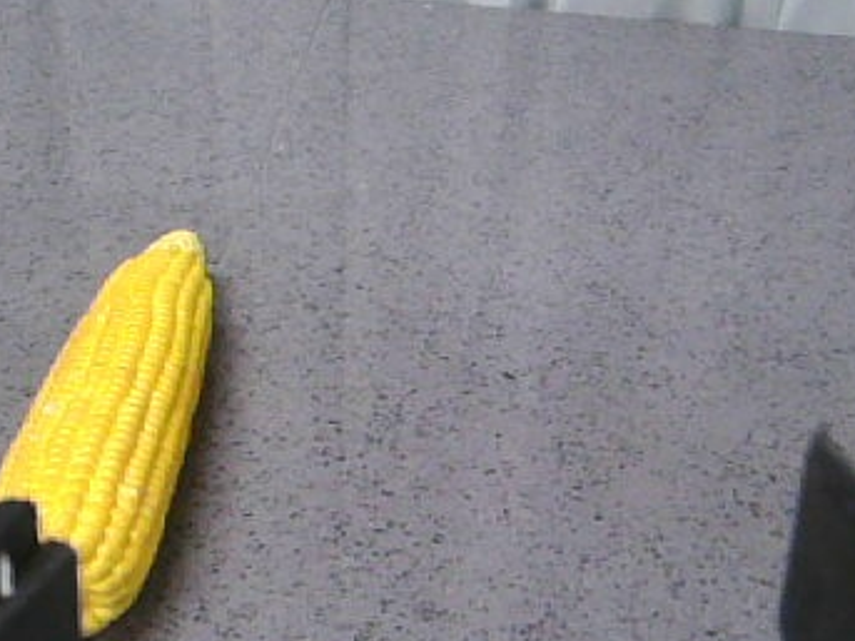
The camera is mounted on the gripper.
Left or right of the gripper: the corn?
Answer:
Left
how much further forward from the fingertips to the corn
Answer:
Approximately 21.2 centimetres
